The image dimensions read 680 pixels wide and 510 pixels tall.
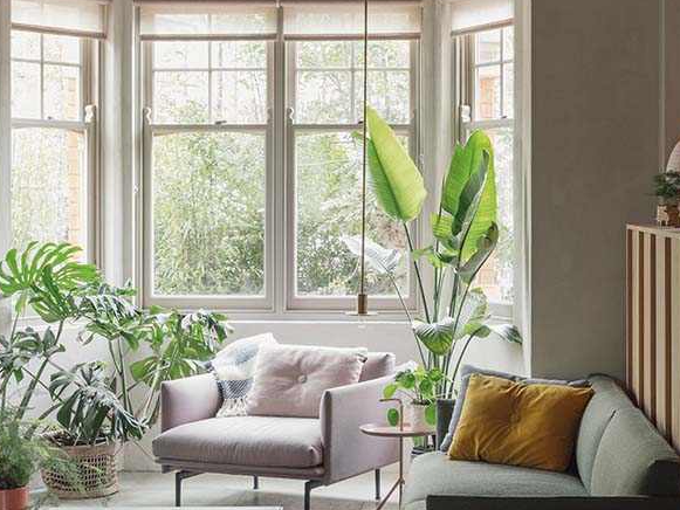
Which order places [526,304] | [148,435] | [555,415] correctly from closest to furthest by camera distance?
[555,415]
[526,304]
[148,435]

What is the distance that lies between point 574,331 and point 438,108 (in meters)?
2.10

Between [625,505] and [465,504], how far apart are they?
48 cm

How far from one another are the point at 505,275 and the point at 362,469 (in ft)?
4.62

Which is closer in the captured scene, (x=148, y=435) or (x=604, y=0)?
(x=604, y=0)

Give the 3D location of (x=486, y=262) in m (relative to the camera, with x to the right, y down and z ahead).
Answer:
(0.81, 0.04, 6.36)

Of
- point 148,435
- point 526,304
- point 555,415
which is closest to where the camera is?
point 555,415

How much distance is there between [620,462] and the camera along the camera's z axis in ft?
12.0

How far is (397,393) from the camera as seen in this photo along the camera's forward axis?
6.24m

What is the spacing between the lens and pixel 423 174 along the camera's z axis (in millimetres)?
6794

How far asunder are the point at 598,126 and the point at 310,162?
2.33m

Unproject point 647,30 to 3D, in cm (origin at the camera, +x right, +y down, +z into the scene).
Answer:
(133, -97, 493)

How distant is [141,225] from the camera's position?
274 inches

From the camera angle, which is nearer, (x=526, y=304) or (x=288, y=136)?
(x=526, y=304)

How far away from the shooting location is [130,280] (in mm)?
6953

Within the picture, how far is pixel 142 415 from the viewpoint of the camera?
6683 mm

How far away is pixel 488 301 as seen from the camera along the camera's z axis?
6440 mm

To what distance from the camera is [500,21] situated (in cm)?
625

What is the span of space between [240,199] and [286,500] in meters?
1.88

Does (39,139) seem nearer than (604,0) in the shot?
No

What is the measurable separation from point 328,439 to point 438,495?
2049mm

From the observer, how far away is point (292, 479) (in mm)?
5661

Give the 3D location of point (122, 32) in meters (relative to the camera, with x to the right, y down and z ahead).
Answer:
(-1.27, -1.31, 6.87)
